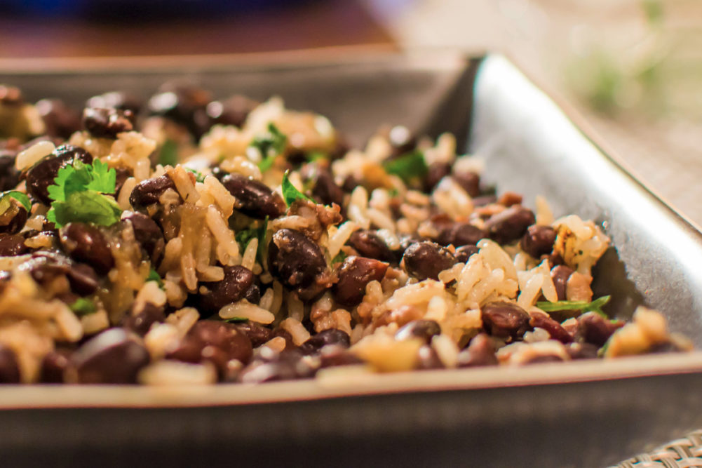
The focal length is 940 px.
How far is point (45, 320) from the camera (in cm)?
15.2
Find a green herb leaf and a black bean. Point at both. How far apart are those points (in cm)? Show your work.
Green herb leaf: pixel (576, 306), depth ~ 17.9 cm
Black bean: pixel (214, 345), depth ~ 15.4 cm
Difference in the image plane ~ 6.5 cm
Depth difference = 17.9 - 15.4 = 2.5 cm
Straight-line distance = sqrt(difference in the image plane**2 + depth difference**2) = sqrt(6.5**2 + 2.5**2) = 7.0 cm
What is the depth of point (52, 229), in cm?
17.1
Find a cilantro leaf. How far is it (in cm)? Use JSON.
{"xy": [85, 209], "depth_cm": 16.5}
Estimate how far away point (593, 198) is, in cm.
19.3
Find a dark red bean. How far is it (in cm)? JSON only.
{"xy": [109, 358], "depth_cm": 14.1}
